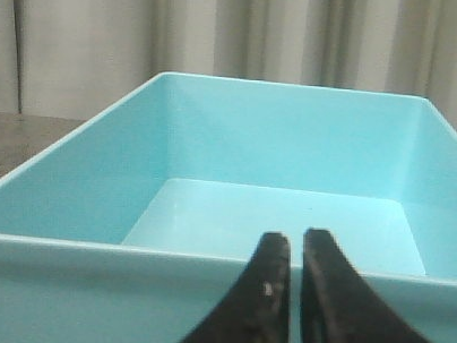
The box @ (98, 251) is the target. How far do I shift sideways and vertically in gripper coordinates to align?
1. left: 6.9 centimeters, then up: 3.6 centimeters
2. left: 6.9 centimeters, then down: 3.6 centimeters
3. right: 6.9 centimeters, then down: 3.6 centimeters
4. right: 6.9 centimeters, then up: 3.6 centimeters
2. left: 6.9 centimeters, then down: 3.6 centimeters
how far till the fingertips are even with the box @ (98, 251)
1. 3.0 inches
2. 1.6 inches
1. 3.0 inches
